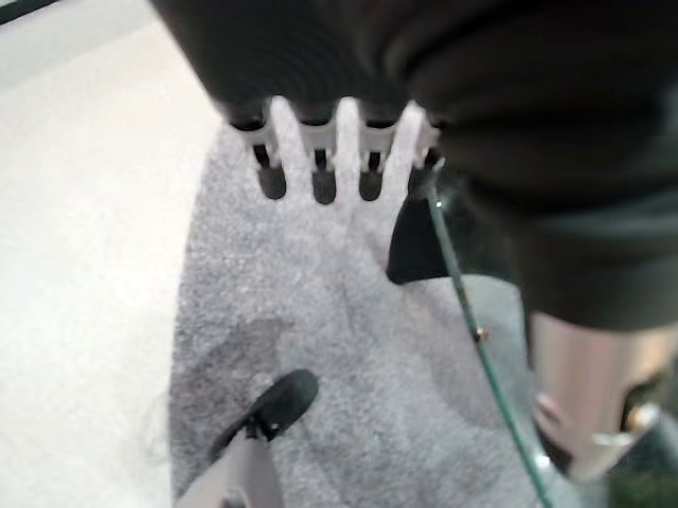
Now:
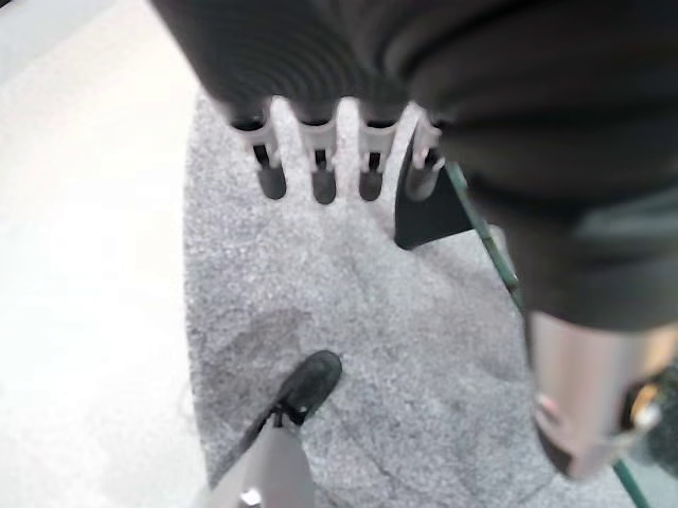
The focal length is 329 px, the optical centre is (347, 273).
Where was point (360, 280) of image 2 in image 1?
[348, 307]
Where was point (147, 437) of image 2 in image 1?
[117, 431]
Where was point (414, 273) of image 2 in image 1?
[400, 308]
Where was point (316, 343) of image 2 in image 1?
[297, 362]
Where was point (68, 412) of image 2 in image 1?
[44, 393]
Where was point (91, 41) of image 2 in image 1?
[134, 48]
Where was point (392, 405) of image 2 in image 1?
[361, 435]
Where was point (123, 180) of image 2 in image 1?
[140, 179]
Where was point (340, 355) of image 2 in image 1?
[318, 377]
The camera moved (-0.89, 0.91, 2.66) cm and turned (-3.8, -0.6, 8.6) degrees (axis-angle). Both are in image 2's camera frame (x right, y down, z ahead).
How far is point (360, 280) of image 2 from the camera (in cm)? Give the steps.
In image 1: (348, 307)
Lens distortion: small
With the camera's turn undone = (348, 307) rotated by (3.8, 0.6, -8.6) degrees = (355, 284)
Disparity in x = 355 − 360 = -5 px, too small to triangulate
Depth ≈ 63.5 cm
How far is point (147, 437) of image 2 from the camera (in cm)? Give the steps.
In image 1: (117, 431)
Lens distortion: small
With the camera's turn undone = (117, 431) rotated by (3.8, 0.6, -8.6) degrees = (153, 435)
Disparity in x = 153 − 147 = 6 px, too small to triangulate
Depth ≈ 52.8 cm
